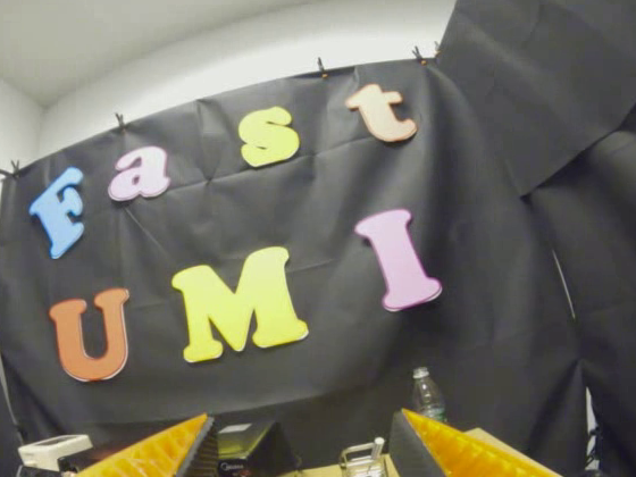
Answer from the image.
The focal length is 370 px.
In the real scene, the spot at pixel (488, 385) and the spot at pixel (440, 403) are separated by 0.285m, point to point.
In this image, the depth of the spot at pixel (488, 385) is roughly 0.800m.
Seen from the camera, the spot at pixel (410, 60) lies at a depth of 1.390m.
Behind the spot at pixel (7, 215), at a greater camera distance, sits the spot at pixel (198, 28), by 1.123m.
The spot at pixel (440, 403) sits 0.614m from the camera.
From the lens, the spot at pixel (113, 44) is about 2.036m away.
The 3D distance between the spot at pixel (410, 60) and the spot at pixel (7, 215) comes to 1.870m.
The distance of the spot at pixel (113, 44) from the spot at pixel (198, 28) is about 0.657m.
